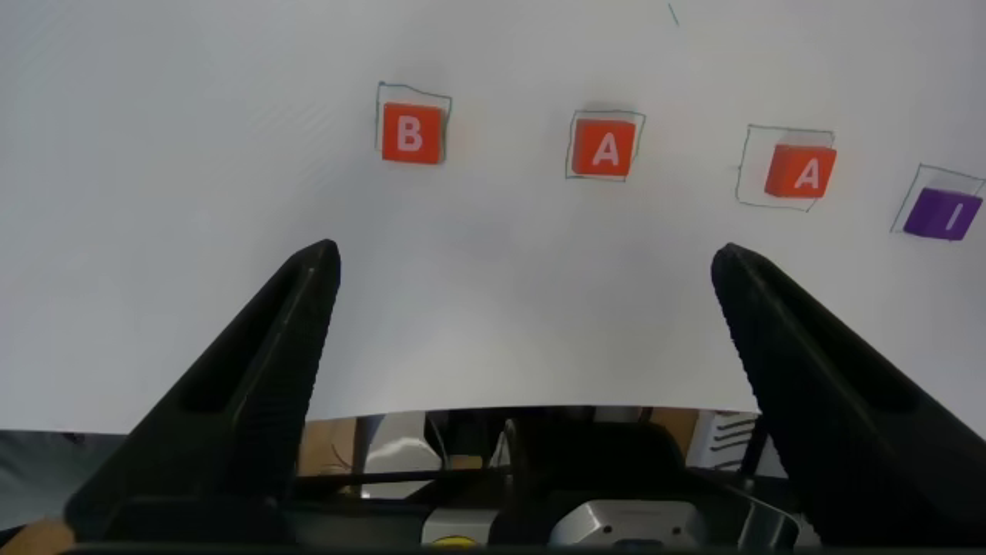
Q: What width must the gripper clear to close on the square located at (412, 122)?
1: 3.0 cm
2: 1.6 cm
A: 1: 3.0 cm
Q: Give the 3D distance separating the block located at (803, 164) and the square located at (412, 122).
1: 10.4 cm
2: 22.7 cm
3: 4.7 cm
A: 2: 22.7 cm
